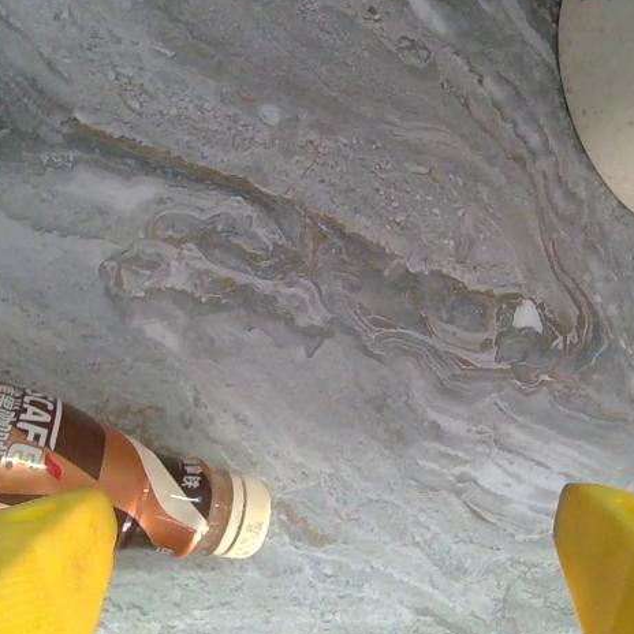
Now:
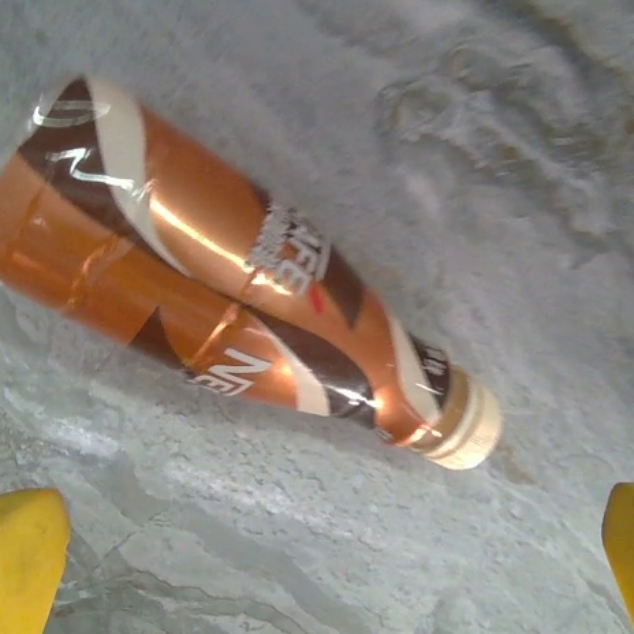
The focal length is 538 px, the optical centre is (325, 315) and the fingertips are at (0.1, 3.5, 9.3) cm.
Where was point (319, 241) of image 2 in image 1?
[50, 415]
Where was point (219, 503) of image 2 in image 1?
out of view
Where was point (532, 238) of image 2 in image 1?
[266, 343]
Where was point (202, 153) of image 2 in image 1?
out of view
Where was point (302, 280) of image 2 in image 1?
[35, 454]
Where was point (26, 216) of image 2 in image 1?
out of view
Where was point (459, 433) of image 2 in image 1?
[232, 527]
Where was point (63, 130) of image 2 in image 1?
out of view
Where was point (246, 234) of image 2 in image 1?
out of view
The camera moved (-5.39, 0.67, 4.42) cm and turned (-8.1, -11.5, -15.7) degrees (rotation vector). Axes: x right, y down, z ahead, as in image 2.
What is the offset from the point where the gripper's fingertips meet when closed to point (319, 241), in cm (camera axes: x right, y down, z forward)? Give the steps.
Same point in image 1: (50, 415)
Lens distortion: small
Without the rotation = (50, 415) rotated by (8.1, 11.5, 15.7) degrees = (170, 277)
Shift in x = 170 − 319 = -149 px
Pixels from centre = 170 − 325 = -155 px
Depth = (focal length × move right − pixels from centre × move ahead) ÷ shift = (538 × (-5.39) − (-155) × 4.42) ÷ (-149) = (-2899.82 − (-685.1)) ÷ (-149) = -2214.72 ÷ (-149) = 14.9 cm
Right of the camera = (x − centre x) × depth ÷ focal length = (319 − 325) × 14.9 ÷ 538 = -0.2 cm
Down from the camera = (y − centre y) × depth ÷ focal length = (241 − 315) × 14.9 ÷ 538 = -2.0 cm
From the fingertips = (right, down, depth) − fingertips = (-0.2, -2.0, 14.9) − (0.1, 3.5, 9.3) = (-0.3, -5.5, 5.6) cm
Between the fingers? no
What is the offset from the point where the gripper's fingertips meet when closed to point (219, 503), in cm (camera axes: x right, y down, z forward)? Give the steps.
Same point in image 1: out of view, so can't triangulate
Depth ≈ 19.9 cm
Right of the camera = (x − centre x) × depth ÷ focal length = (219 − 325) × 19.9 ÷ 538 = -3.9 cm
Down from the camera = (y − centre y) × depth ÷ focal length = (503 − 315) × 19.9 ÷ 538 = 7.0 cm
From the fingertips = (right, down, depth) − fingertips = (-3.9, 7.0, 19.9) − (0.1, 3.5, 9.3) = (-4.0, 3.5, 10.6) cm
Between the fingers? no
